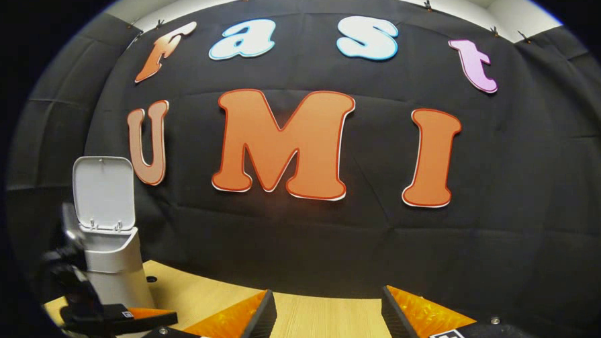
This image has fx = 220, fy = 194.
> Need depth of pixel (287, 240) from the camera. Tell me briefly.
The distance from the camera to pixel (287, 240) is 543 mm.
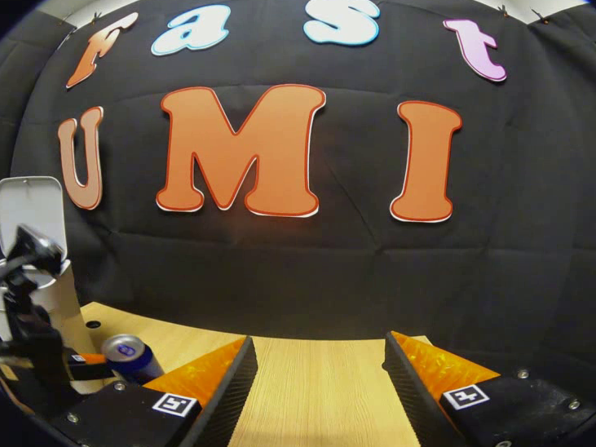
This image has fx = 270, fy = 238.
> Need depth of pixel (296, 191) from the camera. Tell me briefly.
The distance from the camera to pixel (296, 191) is 503 mm.
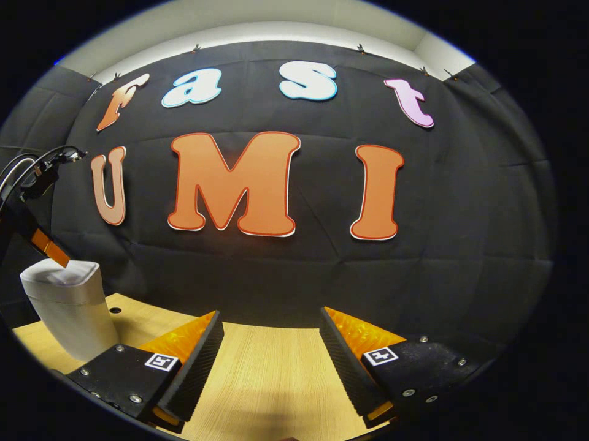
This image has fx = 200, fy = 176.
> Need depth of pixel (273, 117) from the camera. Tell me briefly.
The distance from the camera to pixel (273, 117) is 477 mm.
